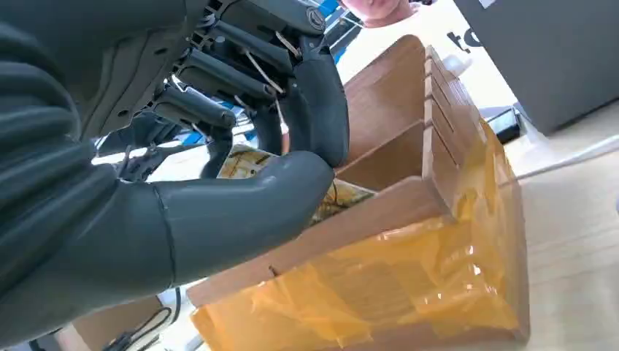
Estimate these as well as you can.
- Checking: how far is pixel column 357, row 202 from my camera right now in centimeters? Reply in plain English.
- The depth is 13.1 centimetres.
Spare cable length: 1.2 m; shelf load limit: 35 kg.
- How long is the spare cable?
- 1.2 m
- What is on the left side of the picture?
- A black robotic hand
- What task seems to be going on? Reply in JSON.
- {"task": "moving a thin patterned item into or out of a brown compartment box"}
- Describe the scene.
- A black robotic hand holds a thin, patterned item at a brown wooden box with compartments, its side covered in orange tape. A person in a white top is partly visible behind it, and a pale surface is at the right.
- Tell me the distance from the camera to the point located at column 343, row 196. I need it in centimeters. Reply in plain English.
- It's about 13.5 centimetres away.
